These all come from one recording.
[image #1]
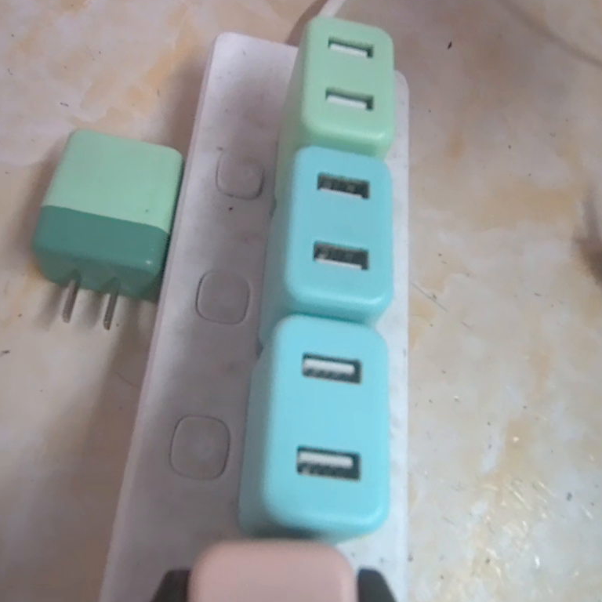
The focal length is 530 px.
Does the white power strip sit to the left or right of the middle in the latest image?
Left.
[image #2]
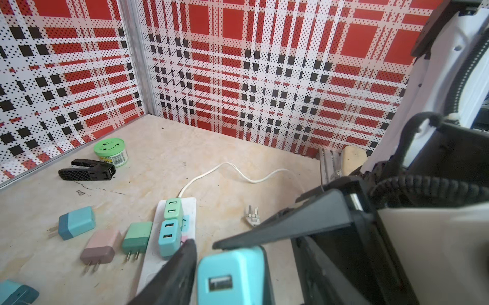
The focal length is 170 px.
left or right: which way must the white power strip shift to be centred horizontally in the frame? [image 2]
Right.
